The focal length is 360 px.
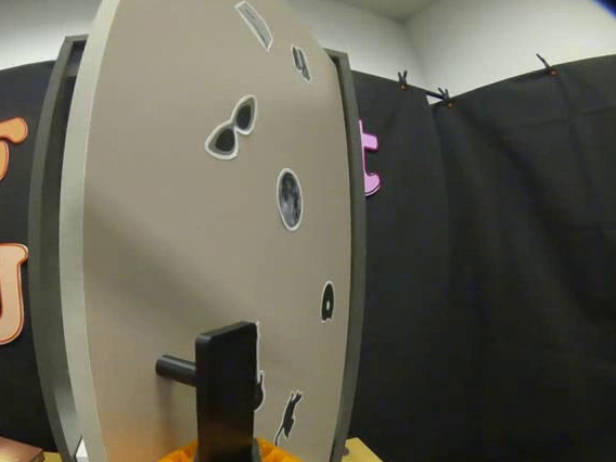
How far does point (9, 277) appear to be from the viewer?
62.3 centimetres

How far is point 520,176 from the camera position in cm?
99.7

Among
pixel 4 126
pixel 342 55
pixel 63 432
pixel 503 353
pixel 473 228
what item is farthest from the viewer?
pixel 473 228

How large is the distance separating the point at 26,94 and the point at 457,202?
1389 millimetres

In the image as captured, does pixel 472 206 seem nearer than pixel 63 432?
No

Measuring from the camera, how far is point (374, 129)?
3.580ft

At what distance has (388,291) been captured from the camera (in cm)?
101.3

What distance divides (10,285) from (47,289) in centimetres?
52.5

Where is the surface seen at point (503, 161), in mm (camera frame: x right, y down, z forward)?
(666, -298, 1045)

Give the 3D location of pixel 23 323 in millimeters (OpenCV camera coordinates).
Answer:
(-672, 227, 618)

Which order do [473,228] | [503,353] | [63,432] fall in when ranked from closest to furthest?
[63,432]
[503,353]
[473,228]

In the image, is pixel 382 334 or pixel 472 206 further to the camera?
pixel 472 206

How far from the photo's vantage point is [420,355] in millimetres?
1022

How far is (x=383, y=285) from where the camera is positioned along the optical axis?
1.009 m

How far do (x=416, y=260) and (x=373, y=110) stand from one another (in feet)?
1.860

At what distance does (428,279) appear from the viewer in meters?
1.070

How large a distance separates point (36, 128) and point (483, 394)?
1.594 metres

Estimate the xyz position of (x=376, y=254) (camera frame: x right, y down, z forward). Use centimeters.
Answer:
(20.0, 7.1, 101.5)

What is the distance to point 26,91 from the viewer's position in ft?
2.321

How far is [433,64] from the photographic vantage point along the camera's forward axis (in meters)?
1.395

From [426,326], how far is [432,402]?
308 millimetres

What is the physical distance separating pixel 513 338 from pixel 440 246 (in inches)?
16.14

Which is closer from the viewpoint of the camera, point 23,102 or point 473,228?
point 23,102
